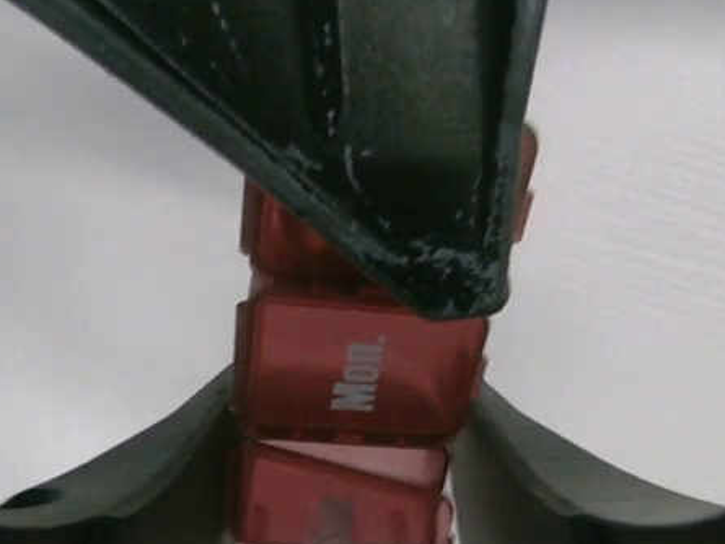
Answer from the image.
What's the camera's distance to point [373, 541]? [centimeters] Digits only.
11.0
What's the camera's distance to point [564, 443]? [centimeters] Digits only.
9.3
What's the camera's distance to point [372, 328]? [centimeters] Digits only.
10.2
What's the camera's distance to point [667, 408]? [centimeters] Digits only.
29.3
